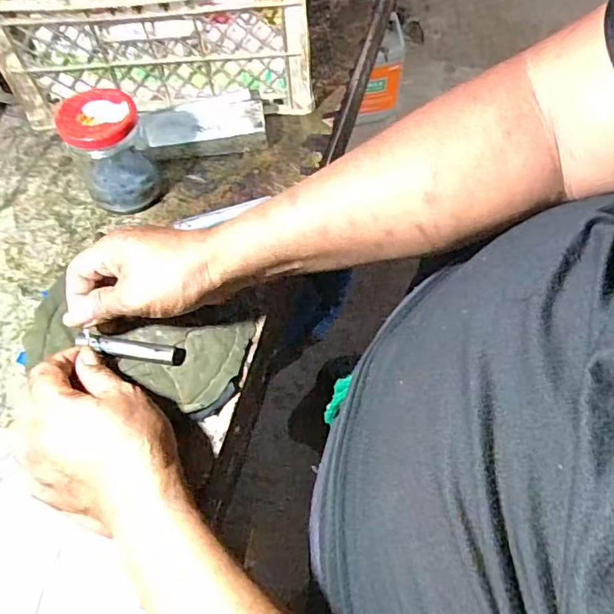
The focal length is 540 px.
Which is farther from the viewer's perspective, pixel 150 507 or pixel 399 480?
pixel 150 507

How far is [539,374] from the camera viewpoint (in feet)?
0.767

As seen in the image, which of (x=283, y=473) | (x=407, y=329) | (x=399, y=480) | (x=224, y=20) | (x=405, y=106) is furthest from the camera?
(x=405, y=106)

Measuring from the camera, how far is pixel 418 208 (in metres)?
0.334

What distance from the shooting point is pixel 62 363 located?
373mm

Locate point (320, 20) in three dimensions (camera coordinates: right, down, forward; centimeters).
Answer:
(1.7, -35.4, 66.4)

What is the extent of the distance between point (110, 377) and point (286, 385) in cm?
64.1

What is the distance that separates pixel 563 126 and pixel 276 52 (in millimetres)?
317

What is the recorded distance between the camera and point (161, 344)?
415 mm

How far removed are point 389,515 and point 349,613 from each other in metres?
0.076

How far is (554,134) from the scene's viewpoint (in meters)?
0.307

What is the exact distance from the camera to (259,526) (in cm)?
84.8

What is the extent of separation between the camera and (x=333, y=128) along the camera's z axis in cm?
55.7

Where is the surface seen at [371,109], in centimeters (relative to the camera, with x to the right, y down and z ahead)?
(15.8, -48.6, 132.1)

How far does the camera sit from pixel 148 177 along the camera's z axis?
490 millimetres

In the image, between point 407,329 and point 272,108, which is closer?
point 407,329

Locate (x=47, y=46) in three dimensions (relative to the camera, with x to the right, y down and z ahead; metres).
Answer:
(-0.244, -0.246, 0.506)

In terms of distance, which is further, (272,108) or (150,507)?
(272,108)

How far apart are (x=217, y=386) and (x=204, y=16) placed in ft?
1.100

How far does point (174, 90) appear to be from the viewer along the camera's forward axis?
21.80 inches

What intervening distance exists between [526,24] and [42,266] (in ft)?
5.012

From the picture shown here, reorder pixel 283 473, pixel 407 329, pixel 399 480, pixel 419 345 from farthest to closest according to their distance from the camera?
pixel 283 473, pixel 407 329, pixel 419 345, pixel 399 480

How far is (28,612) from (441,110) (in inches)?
15.79
